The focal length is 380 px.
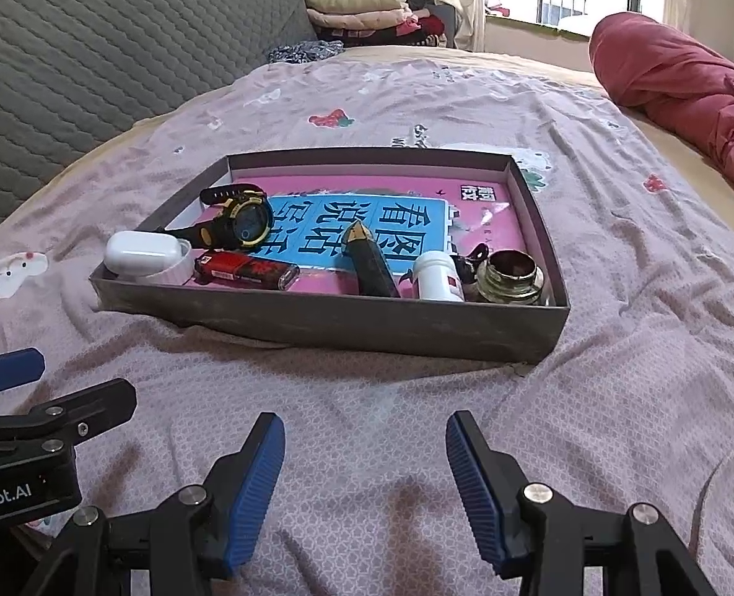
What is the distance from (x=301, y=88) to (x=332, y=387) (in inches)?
28.23

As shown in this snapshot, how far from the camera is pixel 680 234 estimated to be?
11.40 inches

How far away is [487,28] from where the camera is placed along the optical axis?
215.9cm

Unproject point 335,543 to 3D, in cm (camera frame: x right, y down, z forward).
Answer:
(-1.2, 9.2, 12.1)

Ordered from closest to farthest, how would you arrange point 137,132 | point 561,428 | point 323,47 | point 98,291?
point 561,428 → point 98,291 → point 137,132 → point 323,47

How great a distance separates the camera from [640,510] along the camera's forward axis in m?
0.060

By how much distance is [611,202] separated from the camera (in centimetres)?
32.7

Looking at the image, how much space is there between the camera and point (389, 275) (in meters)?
0.212

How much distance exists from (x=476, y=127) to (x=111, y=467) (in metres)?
0.576

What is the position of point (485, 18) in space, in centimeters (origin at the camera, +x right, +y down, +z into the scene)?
(85.1, -205.5, 211.3)

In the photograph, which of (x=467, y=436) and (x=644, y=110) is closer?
(x=467, y=436)

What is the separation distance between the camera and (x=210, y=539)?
0.062 meters

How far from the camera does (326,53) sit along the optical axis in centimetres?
130.7

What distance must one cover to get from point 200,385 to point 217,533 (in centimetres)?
14.4

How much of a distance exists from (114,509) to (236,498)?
125 mm

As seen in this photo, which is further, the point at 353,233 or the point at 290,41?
the point at 290,41

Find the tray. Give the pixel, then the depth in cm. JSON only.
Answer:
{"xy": [335, 326], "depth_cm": 19.5}

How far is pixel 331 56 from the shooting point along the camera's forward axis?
4.341 ft
